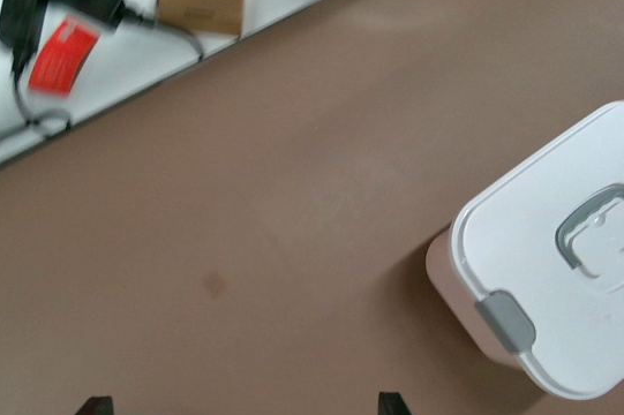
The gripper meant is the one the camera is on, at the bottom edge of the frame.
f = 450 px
For the fingertips to meet the box @ column 535, row 265, what sideways, vertical and forward/back shift is required? [m] Roughly is fine. Tell me briefly.
Looks like 0.29 meters right, 0.00 meters up and 0.31 meters forward.
